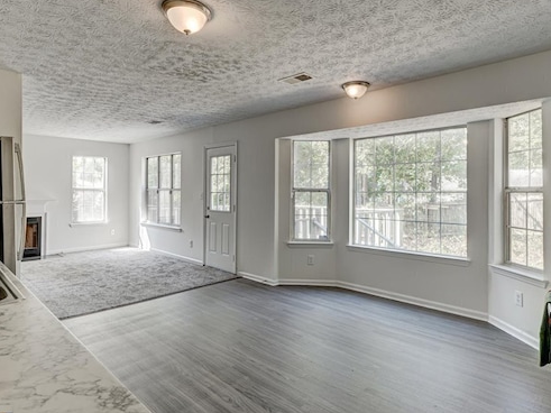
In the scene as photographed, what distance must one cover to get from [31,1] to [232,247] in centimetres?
409

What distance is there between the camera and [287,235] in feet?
16.3

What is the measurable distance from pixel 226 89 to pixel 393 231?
270cm

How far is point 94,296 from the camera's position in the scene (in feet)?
14.7

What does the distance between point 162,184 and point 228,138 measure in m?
2.65

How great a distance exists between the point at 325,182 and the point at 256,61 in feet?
7.47

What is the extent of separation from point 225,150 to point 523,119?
422 centimetres

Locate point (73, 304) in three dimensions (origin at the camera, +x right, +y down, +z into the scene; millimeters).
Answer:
(-2344, 1142, 4180)

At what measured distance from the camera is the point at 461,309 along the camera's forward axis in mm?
3582

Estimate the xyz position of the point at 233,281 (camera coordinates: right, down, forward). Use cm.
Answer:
(-61, 112, 521)

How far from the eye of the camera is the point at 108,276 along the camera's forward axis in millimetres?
5512

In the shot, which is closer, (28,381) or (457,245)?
(28,381)

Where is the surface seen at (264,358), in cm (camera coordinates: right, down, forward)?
(-8, 123, 279)

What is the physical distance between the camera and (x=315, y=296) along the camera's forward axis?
171 inches

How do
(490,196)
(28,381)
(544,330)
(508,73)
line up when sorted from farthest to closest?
(490,196)
(508,73)
(544,330)
(28,381)

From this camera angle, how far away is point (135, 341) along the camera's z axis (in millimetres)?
3176

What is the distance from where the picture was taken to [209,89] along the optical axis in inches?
152

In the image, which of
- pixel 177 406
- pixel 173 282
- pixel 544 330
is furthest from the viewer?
pixel 173 282

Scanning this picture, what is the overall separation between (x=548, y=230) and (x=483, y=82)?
142 cm

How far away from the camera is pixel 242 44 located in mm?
2643

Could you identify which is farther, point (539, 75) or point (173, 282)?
point (173, 282)

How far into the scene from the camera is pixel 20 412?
2.53 ft

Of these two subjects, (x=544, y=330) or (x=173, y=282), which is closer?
(x=544, y=330)
